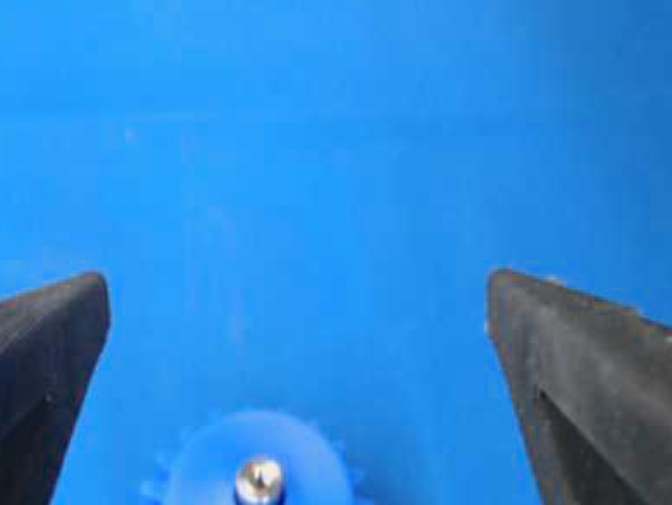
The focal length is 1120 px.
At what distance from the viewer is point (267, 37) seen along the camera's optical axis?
0.430m

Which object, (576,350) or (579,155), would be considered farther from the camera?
(579,155)

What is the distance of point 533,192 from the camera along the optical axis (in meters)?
0.406

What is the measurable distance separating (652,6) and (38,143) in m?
0.256

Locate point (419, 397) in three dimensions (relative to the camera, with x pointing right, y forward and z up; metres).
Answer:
(0.026, 0.356, -0.046)

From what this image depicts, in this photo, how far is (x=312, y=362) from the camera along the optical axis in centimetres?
35.7

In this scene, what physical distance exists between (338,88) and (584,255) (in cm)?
11.0

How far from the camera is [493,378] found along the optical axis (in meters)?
0.362

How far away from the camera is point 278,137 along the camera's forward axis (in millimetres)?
404

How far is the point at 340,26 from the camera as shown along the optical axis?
0.438m

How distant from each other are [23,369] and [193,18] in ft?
1.058

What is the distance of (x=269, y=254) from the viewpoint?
0.377 metres

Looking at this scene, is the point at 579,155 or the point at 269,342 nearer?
the point at 269,342

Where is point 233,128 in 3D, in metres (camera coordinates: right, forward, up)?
(-0.037, 0.403, 0.045)

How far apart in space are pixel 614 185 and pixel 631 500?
0.978 feet

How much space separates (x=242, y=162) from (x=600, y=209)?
0.130 metres

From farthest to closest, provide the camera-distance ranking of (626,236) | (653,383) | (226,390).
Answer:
(626,236) > (226,390) > (653,383)

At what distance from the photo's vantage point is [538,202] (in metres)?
0.404

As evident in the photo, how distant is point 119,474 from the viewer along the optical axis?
329 mm

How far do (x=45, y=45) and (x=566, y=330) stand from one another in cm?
32.5

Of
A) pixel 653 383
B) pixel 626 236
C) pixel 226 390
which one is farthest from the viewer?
pixel 626 236

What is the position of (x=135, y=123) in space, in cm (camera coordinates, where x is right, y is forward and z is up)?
(-7.2, 39.8, 4.6)

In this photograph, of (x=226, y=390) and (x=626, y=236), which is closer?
(x=226, y=390)
